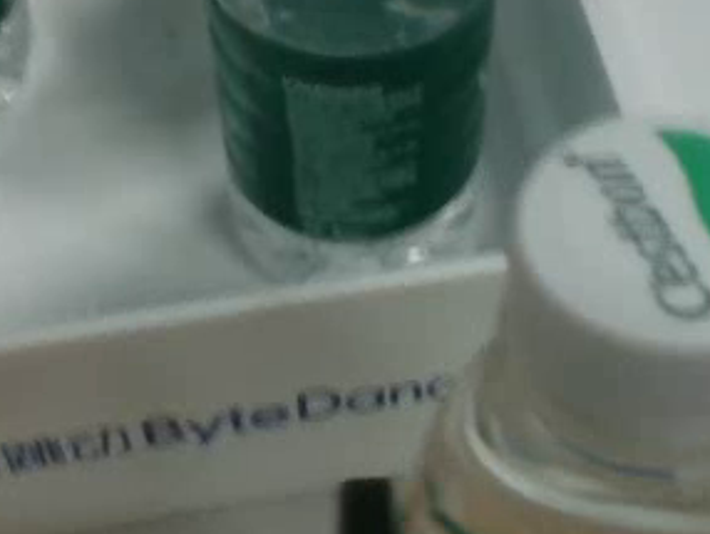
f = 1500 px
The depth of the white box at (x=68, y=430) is 0.30 m.
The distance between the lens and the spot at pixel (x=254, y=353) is 0.29 m.
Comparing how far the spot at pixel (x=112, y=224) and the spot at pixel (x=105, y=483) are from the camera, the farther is the spot at pixel (x=112, y=224).
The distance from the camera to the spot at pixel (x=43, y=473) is 0.31 m.
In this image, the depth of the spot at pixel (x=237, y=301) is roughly 0.28 m.
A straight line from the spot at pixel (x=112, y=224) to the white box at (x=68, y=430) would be 0.09 m long.
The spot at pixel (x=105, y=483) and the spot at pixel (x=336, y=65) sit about 0.10 m from each other.
